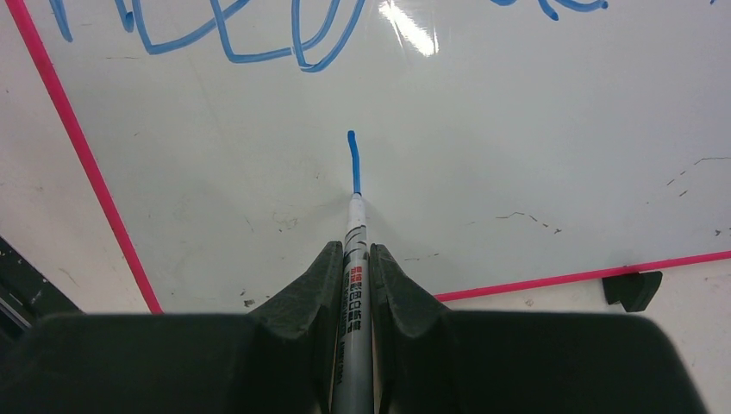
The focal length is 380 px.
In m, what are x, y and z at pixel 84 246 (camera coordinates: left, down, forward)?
(0.183, 0.026, 0.242)

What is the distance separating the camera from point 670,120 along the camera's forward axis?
0.617 ft

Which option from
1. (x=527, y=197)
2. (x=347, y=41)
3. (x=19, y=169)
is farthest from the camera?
(x=19, y=169)

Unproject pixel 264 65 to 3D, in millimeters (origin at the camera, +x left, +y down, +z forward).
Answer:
(41, -59, 154)

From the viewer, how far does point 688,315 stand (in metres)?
0.260

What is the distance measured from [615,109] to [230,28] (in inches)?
7.14

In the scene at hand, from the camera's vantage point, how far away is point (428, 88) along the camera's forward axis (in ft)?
0.548

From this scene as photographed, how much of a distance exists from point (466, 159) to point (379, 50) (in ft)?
0.222

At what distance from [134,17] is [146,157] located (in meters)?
0.057

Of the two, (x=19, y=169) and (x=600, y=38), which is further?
(x=19, y=169)

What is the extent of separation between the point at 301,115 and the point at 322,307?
0.346 ft

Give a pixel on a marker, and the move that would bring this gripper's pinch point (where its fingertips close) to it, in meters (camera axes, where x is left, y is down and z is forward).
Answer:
(354, 226), offset (0.000, -0.010, 0.007)

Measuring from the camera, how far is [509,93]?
17.2 cm

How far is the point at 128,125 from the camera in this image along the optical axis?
0.158 m

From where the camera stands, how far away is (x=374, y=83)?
16.3 centimetres

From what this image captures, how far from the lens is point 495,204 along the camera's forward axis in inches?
7.84

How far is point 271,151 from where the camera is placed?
6.76 inches

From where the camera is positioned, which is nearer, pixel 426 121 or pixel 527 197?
pixel 426 121

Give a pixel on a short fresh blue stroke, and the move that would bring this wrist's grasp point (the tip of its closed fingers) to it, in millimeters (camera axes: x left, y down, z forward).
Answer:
[354, 159], offset (1, -41, 29)
